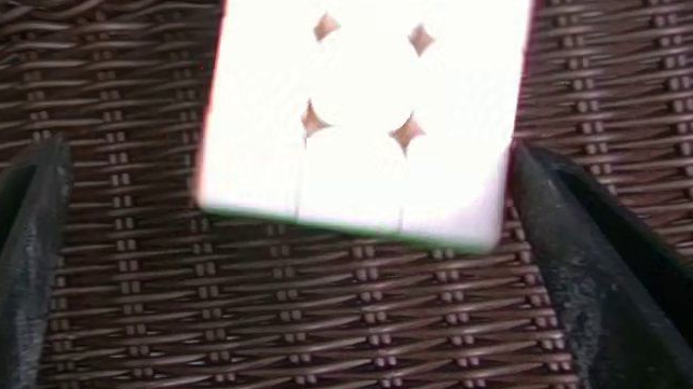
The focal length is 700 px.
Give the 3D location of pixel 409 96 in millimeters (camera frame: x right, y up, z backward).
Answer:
(12, 20, -144)

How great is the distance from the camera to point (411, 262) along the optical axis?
7.85 inches

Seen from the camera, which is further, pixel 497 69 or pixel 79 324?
pixel 79 324

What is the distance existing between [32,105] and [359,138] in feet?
0.350

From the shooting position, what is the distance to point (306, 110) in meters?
0.142

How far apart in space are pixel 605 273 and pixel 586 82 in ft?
0.386

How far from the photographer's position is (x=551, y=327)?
0.201 meters

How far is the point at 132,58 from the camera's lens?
0.641 feet

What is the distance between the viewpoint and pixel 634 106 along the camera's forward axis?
20.7cm

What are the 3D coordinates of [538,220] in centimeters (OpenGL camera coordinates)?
(3.2, -0.4, -12.4)

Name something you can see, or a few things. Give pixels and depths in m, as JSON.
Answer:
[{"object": "puzzle cube", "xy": [366, 84], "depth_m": 0.144}]

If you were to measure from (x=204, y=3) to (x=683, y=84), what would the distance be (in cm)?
13.6

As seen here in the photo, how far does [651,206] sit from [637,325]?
12.3cm

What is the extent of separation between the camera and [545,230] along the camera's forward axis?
0.121 m

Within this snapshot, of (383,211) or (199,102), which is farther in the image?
(199,102)

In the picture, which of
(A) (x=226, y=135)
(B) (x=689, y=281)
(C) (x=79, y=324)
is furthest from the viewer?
(C) (x=79, y=324)

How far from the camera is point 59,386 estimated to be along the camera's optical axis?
18.8cm

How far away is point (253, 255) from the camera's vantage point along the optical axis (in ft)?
0.644
